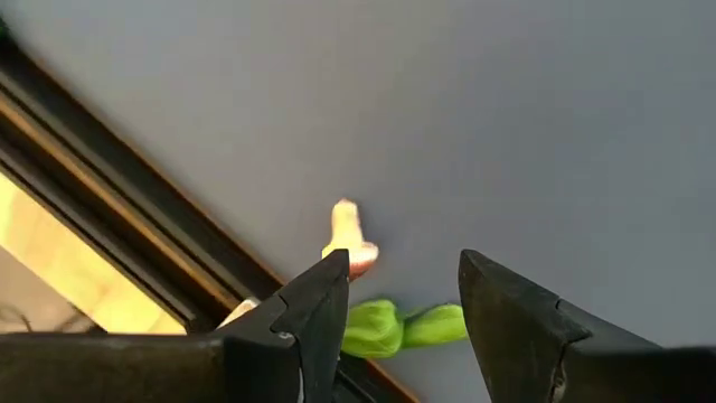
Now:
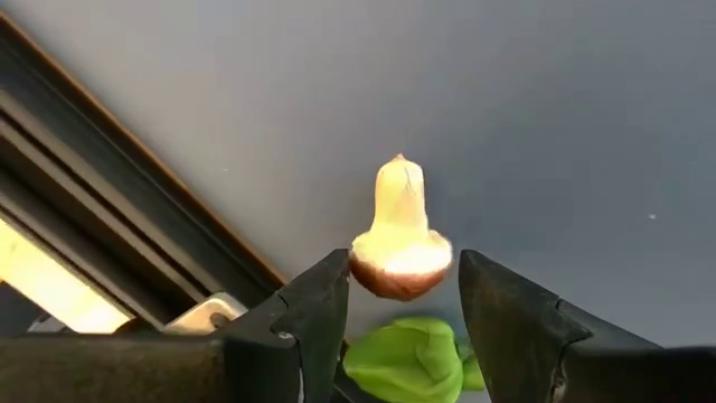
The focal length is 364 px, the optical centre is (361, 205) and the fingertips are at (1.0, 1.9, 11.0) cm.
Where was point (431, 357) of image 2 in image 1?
[379, 320]
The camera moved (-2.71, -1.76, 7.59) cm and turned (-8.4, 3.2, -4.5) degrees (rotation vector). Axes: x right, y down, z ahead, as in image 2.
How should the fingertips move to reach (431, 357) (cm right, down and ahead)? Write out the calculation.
In image 1: (379, 320)
Lens distortion: small
With the camera's turn undone = (379, 320) rotated by (8.4, -3.2, 4.5) degrees = (352, 264)
Parallax in y = 264 - 357 = -93 px
Pixels from centre = 264 - 205 = 59 px
Depth = (focal length × move down - pixels from centre × move ahead) / parallax = (364 × (-1.76) - 59 × 7.59) / (-93) = (-640.64 - 447.81) / (-93) = -1088.45 / (-93) = 11.7 cm
Right of the camera = (x - centre x) × depth / focal length = (431 - 361) × 11.7 / 364 = 2.2 cm
Down from the camera = (y - centre y) × depth / focal length = (357 - 205) × 11.7 / 364 = 4.9 cm
From the fingertips = (right, down, depth) - fingertips = (2.2, 4.9, 11.7) - (1.0, 1.9, 11.0) = (1.2, 3.0, 0.7) cm
Between the fingers? no
